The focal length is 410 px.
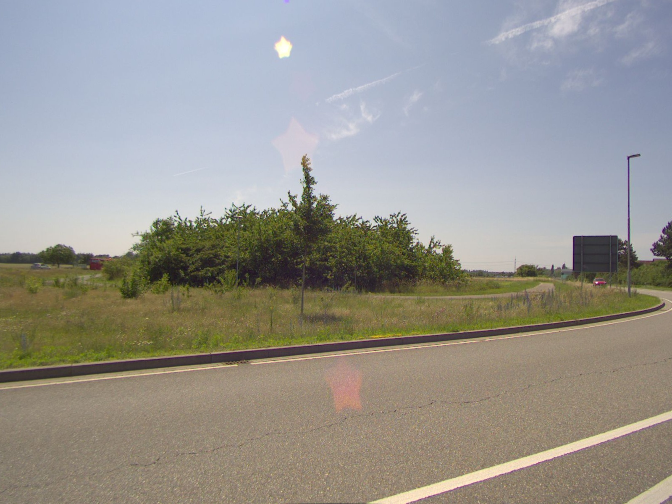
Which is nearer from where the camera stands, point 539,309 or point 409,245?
point 539,309

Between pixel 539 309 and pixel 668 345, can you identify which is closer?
pixel 668 345

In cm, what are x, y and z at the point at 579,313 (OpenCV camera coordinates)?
(781, 191, 1326)

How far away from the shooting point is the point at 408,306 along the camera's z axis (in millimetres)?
17967

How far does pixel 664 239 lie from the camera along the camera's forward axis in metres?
72.9

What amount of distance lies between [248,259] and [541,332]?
28.6 metres

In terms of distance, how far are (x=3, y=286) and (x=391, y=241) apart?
24.7m

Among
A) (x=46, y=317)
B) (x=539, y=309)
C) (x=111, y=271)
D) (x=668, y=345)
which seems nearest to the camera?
(x=668, y=345)

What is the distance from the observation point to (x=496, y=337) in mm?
9296

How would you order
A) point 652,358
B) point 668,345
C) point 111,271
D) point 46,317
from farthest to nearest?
1. point 111,271
2. point 46,317
3. point 668,345
4. point 652,358

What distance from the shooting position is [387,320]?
11888 mm

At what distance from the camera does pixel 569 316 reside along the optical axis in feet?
41.5

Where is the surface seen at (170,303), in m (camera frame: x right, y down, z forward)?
(-6.07, 1.80, 15.12)

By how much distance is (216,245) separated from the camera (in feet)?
122

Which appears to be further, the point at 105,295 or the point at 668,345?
the point at 105,295

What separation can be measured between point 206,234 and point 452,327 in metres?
36.9

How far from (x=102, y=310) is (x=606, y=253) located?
37038 millimetres

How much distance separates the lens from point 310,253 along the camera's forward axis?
111ft

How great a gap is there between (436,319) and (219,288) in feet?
43.3

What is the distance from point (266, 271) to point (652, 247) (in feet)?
237

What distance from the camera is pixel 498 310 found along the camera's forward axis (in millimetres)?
13709

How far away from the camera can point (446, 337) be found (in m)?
9.34

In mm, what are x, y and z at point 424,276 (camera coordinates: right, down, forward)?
(8435, 2246, 39253)
